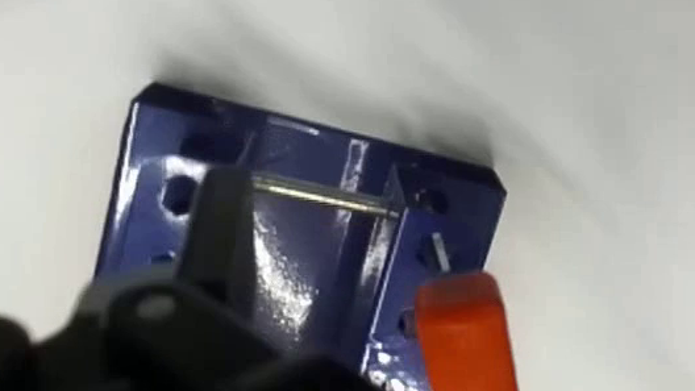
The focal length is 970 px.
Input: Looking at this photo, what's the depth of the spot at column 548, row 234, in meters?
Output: It's about 0.374 m away.
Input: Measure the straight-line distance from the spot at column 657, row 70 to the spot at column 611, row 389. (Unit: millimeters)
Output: Somewhere around 127 mm.
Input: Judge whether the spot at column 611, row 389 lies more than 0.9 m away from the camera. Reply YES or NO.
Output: NO.
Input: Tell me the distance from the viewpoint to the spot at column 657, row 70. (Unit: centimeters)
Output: I'd say 36.0 cm.
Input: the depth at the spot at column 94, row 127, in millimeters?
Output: Maybe 373 mm.
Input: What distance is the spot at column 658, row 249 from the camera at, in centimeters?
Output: About 37.1 cm.
